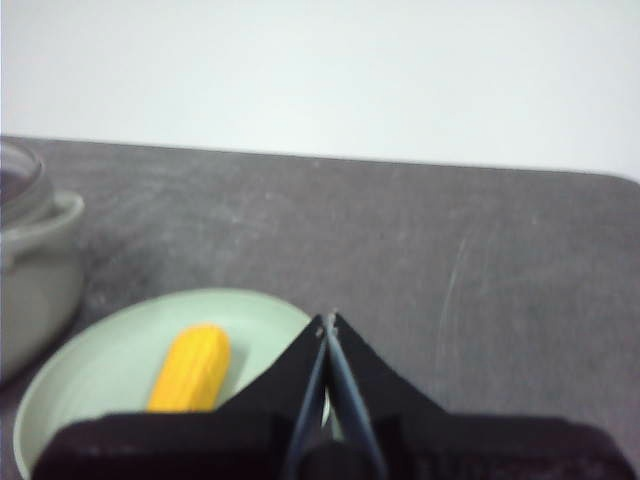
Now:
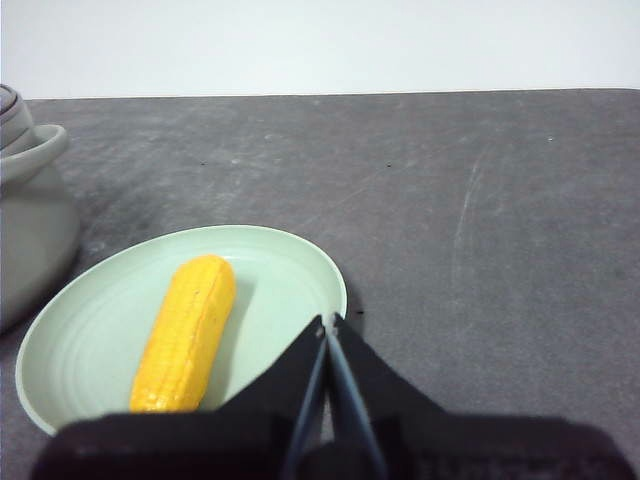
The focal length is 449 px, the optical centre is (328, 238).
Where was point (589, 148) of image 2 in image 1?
[569, 233]
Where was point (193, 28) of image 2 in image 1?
[205, 88]
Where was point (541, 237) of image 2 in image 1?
[521, 321]
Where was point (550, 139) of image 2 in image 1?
[534, 221]
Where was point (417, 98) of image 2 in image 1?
[411, 168]
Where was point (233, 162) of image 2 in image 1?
[234, 221]
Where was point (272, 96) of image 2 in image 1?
[274, 155]
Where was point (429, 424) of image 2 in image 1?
on the gripper
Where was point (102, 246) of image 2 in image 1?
[102, 300]
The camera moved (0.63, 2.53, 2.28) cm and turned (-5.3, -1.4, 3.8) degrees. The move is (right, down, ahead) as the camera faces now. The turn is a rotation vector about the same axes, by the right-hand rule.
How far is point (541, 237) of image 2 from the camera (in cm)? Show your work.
Same point in image 1: (521, 321)
Lens distortion: small
With the camera's turn undone = (521, 321) rotated by (5.3, 1.4, -3.8) degrees = (536, 266)
Parallax in y = 266 - 237 = 29 px
Pixels from centre = 266 - 238 = 28 px
Depth = (focal length * move down - pixels from centre * move ahead) / parallax = (449 * 2.53 - 28 * 2.28) / 29 = (1135.97 - 63.84) / 29 = 1072.13 / 29 = 37.0 cm
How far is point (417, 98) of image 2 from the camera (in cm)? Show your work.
Same point in image 1: (411, 168)
Lens distortion: small
With the camera's turn undone = (411, 168) rotated by (5.3, 1.4, -3.8) degrees = (418, 118)
Parallax in y = 118 - 98 = 20 px
Pixels from centre = 118 - 238 = -120 px
Depth = (focal length * move down - pixels from centre * move ahead) / parallax = (449 * 2.53 - (-120) * 2.28) / 20 = (1135.97 - (-273.6)) / 20 = 1409.57 / 20 = 70.5 cm
